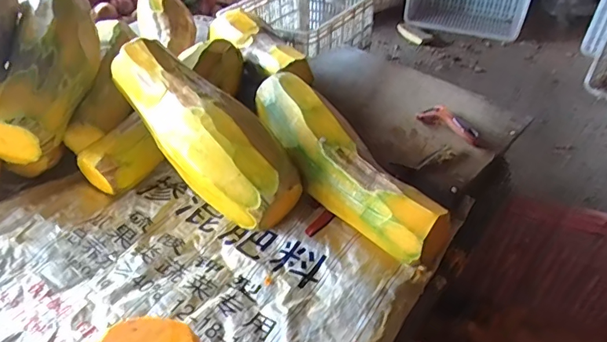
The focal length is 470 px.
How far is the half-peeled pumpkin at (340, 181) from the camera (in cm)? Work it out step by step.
Edge pixels: (256, 91), (436, 255)
Physical span ≈ 34.9 cm
Span in the image = √((436 − 256)² + (255 − 91)²) = 244 px
Depth = focal length × physical span / span in the image = 470 × 34.9 / 244 = 67.2 cm
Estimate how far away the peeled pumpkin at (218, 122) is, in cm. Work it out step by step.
Edge pixels: (126, 42), (281, 219)
Physical span ≈ 32.6 cm
Span in the image = √((281 − 126)² + (219 − 42)²) = 235 px
Depth = focal length × physical span / span in the image = 470 × 32.6 / 235 = 65.2 cm
